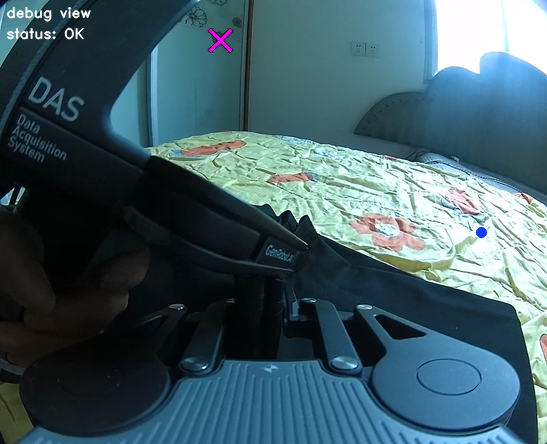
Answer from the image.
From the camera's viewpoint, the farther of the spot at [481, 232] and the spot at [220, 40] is the spot at [220, 40].
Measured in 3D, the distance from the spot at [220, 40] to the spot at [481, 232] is 151.1 centimeters.
